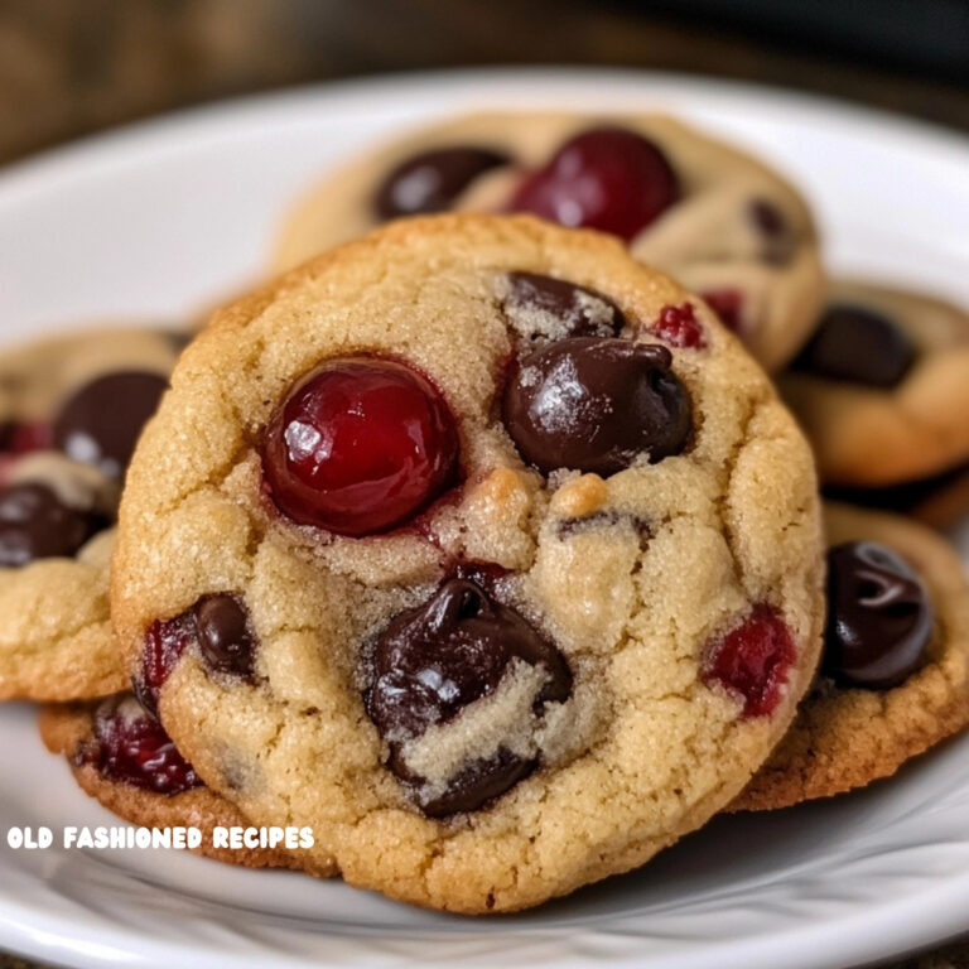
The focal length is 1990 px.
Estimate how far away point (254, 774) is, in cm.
19.2
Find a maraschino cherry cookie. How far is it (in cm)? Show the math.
Location: (471, 559)
Endpoints: (133, 483), (819, 640)
Size in the image = √((819 - 133)² + (640 - 483)²) = 704 px
True size ≈ 6.9 cm
Depth = focal length · true size / size in the image = 1990 · 6.9 / 704 = 19.5 cm
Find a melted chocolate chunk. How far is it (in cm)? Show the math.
Location: (453, 680)
Endpoints: (440, 814), (468, 582)
Size in the image = √((468 - 440)² + (814 - 582)²) = 234 px
True size ≈ 2.2 cm
Depth = focal length · true size / size in the image = 1990 · 2.2 / 234 = 18.7 cm
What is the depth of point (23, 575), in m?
0.218
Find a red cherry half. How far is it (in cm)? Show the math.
Location: (358, 446)
Endpoints: (268, 481), (452, 415)
Size in the image = √((452 - 268)² + (481 - 415)²) = 195 px
True size ≈ 1.9 cm
Depth = focal length · true size / size in the image = 1990 · 1.9 / 195 = 19.4 cm
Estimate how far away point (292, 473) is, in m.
0.195
